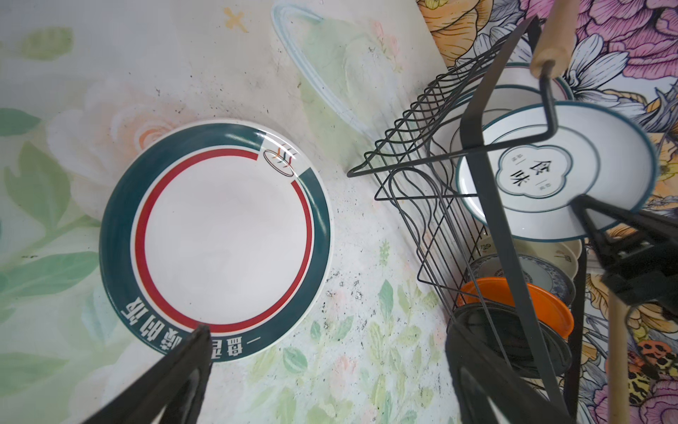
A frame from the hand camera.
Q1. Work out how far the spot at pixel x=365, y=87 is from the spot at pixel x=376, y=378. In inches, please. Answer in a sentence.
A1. The spot at pixel x=365, y=87 and the spot at pixel x=376, y=378 are 14.5 inches apart.

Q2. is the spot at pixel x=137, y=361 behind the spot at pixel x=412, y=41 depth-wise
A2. no

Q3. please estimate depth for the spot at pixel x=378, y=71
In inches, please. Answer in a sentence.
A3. The depth of the spot at pixel x=378, y=71 is 13.9 inches.

